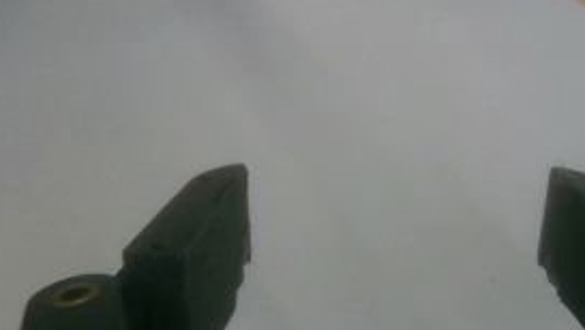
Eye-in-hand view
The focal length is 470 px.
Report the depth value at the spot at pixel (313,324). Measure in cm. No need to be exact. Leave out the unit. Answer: 19
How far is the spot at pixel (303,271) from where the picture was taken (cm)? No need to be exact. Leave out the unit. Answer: 21
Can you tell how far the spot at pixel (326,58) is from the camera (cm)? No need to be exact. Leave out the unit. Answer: 29
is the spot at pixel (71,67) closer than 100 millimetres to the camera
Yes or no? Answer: no
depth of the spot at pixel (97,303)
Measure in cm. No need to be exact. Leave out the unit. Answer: 7
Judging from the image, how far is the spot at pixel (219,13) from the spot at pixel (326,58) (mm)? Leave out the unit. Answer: 75
